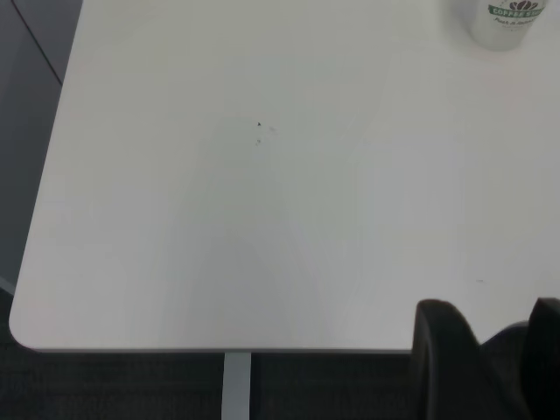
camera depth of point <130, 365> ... 1292 mm
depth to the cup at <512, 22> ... 551 mm
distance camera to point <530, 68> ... 585 mm
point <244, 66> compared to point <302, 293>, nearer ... Point <302, 293>
